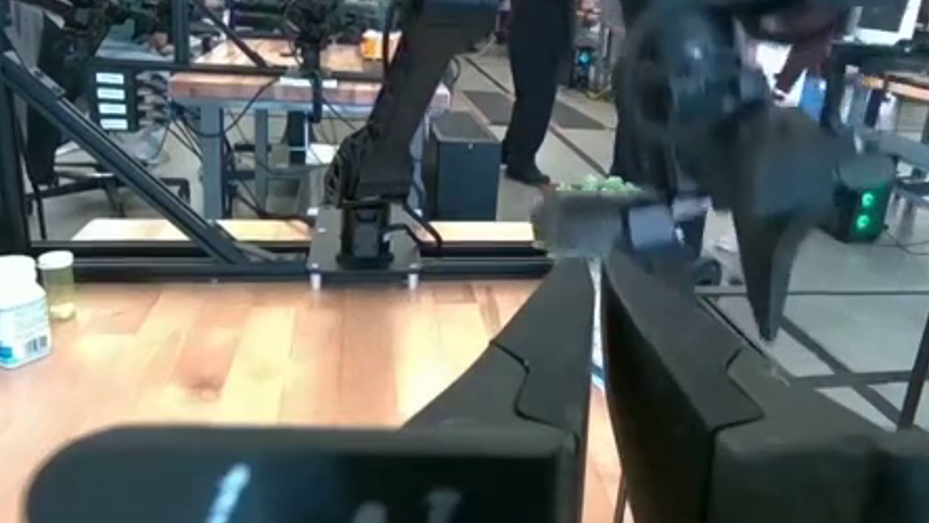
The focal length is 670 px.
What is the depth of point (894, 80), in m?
3.487
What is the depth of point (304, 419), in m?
0.527
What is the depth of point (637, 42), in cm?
33.4
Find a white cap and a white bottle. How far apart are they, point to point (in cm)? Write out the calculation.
White cap: at (55, 258), depth ≈ 61.8 cm
White bottle: at (9, 298), depth ≈ 54.0 cm
Gap across the image ≈ 2.9 cm
Depth gap = 61.8 − 54.0 = 7.8 cm
Straight-line distance = √(gap across the image² + depth gap²) = √(2.9² + 7.8²) = 8.3 cm
